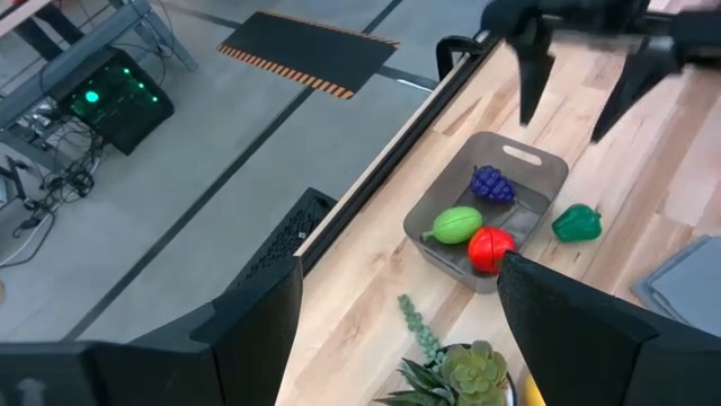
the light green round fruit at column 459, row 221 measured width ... 63 millimetres
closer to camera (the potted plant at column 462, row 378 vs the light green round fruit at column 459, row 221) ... the potted plant
